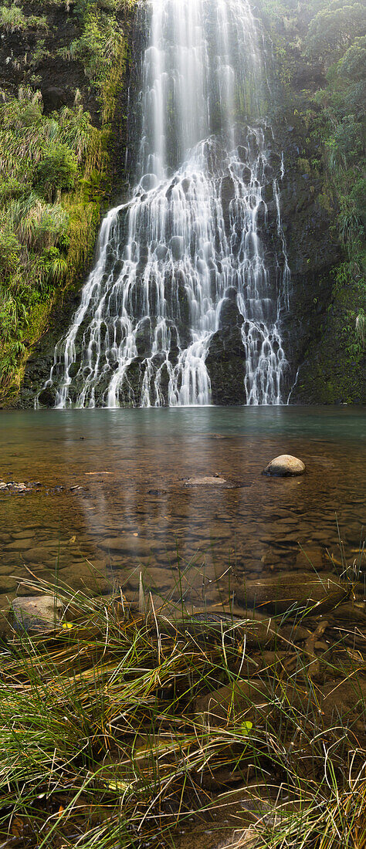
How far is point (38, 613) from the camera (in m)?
1.698
